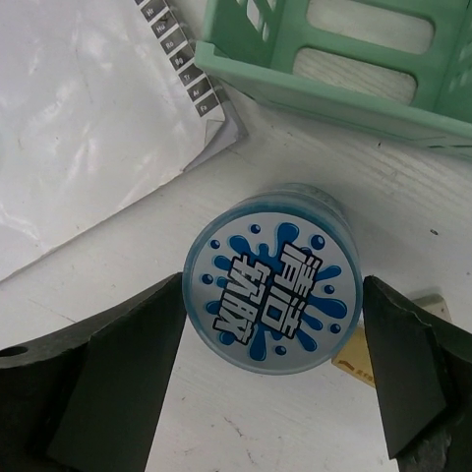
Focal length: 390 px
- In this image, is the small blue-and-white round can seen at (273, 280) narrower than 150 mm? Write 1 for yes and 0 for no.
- 1
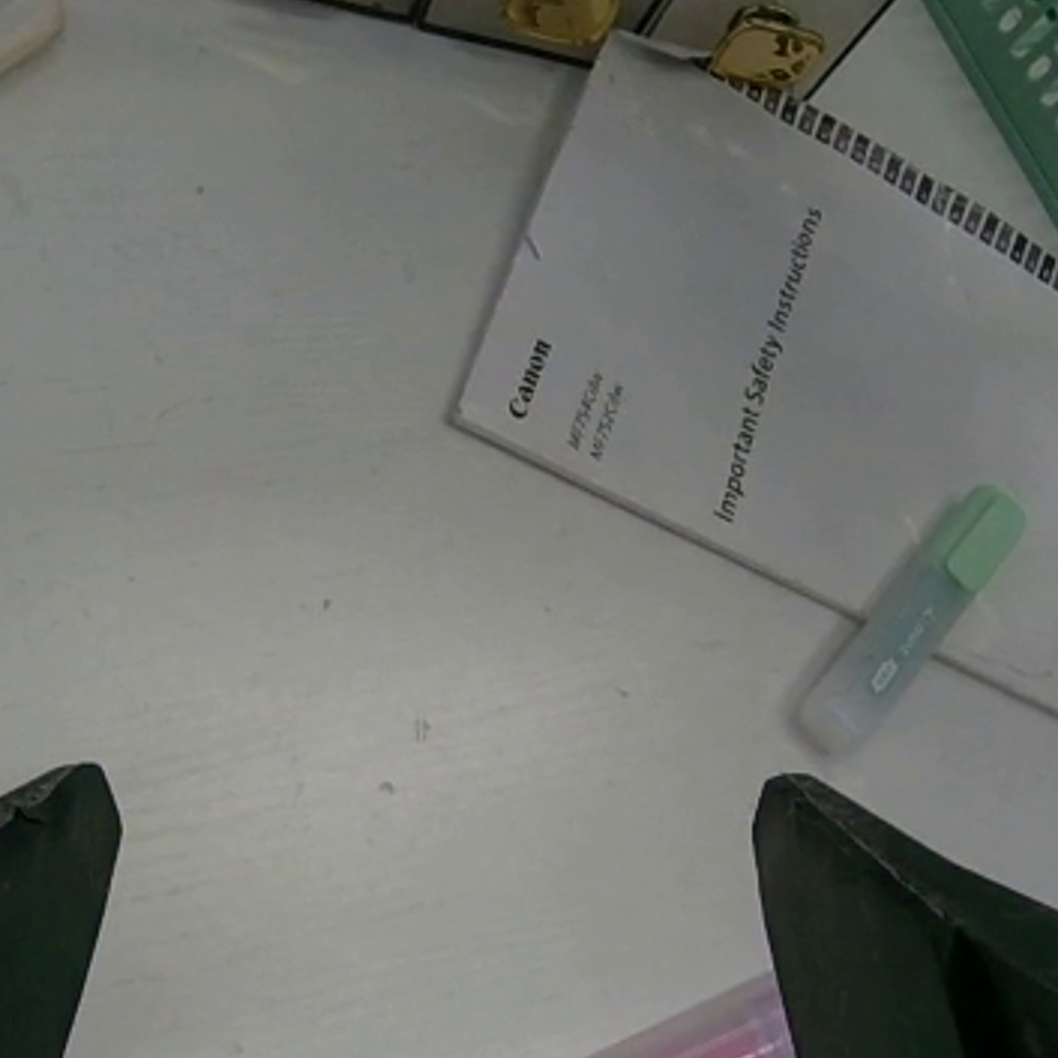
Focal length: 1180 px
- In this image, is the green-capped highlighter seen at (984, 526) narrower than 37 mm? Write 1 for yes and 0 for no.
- 1
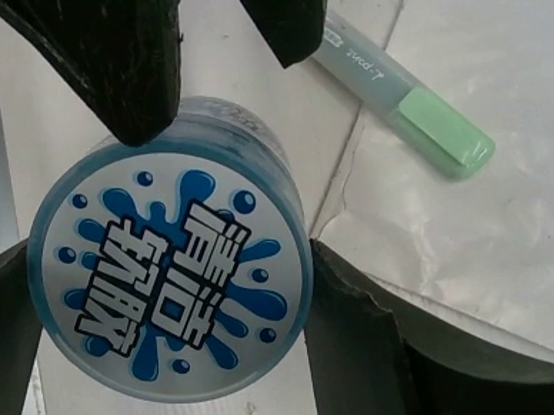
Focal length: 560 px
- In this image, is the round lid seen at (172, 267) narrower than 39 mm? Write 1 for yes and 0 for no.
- 0
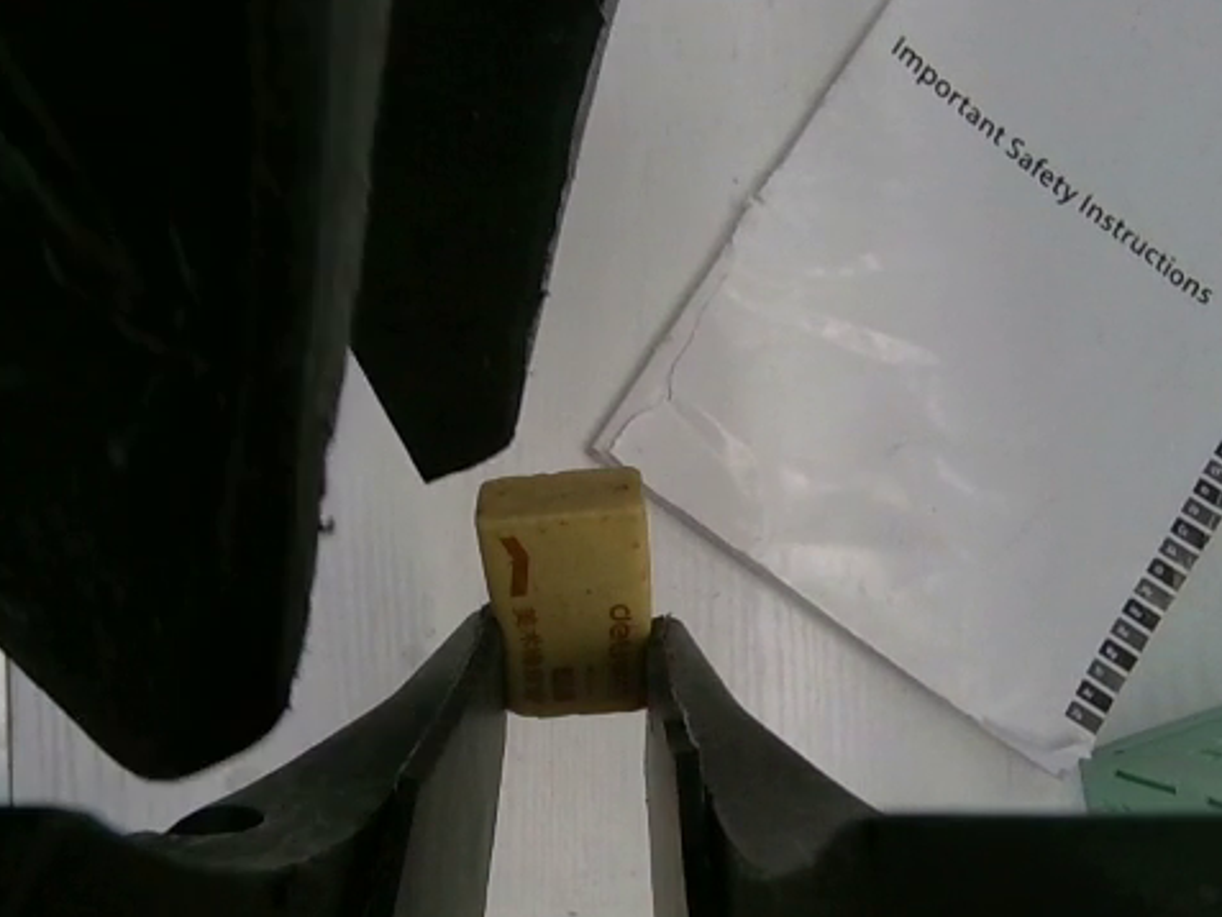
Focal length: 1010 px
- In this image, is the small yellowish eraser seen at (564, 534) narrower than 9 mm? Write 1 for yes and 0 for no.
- 0
